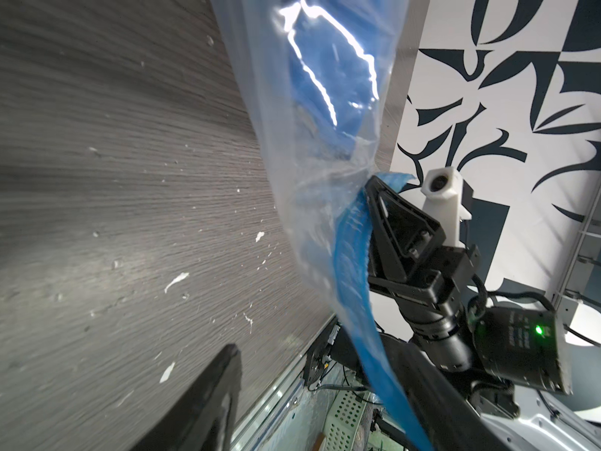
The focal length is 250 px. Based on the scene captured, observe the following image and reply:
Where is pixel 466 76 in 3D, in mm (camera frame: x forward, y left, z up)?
(593, -414, 348)

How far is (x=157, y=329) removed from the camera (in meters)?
0.154

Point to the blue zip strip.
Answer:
(354, 273)

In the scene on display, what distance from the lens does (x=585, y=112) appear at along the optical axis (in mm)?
494

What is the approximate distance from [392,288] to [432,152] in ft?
1.876

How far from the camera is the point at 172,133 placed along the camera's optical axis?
13.0 centimetres

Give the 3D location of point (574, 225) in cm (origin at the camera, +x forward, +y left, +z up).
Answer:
(52.2, -60.8, -0.1)

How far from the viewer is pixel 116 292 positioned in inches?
5.04

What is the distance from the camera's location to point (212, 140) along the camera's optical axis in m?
0.151

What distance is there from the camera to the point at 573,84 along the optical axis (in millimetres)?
499

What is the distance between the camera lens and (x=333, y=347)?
476mm

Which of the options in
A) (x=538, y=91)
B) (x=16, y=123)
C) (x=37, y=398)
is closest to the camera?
(x=16, y=123)

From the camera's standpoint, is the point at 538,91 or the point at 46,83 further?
the point at 538,91

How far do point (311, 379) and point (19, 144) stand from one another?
1.473ft

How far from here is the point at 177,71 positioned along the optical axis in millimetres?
123

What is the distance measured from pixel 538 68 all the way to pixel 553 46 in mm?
46

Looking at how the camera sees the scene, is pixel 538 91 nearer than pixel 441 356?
No

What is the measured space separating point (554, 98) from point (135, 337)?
2.680 ft
